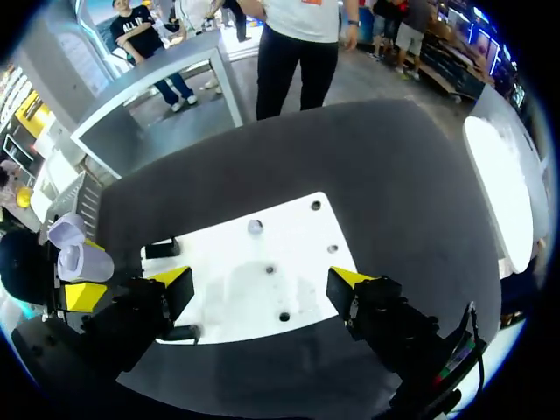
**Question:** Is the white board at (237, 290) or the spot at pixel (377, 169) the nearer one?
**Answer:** the white board at (237, 290)

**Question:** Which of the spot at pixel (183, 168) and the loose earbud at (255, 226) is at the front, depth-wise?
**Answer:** the loose earbud at (255, 226)

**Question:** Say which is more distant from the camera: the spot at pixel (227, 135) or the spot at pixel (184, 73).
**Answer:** the spot at pixel (184, 73)

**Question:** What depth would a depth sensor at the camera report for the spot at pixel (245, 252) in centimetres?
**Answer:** about 22.4 cm

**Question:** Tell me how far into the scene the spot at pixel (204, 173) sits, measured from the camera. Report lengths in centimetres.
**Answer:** about 29.1 cm

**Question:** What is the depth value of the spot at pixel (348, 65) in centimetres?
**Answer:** about 147.1 cm

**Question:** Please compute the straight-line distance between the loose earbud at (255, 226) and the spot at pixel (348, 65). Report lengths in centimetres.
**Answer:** about 219.8 cm

